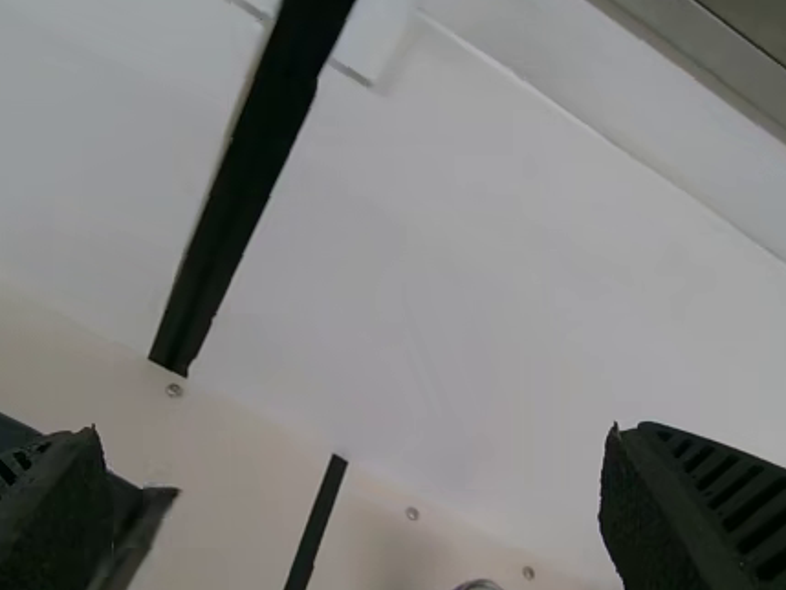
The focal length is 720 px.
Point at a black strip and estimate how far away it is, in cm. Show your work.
Position in the image: (262, 152)
Edges: (228, 147), (280, 170)
Size in the image = sqrt((280 - 228)**2 + (170 - 147)**2) = 57 px
Actual size ~ 3.7 cm
Distance from the camera = focal length * actual size / size in the image = 720 * 3.7 / 57 = 46.7 cm
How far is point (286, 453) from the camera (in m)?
0.68
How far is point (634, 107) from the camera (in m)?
0.55
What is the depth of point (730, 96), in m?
0.53
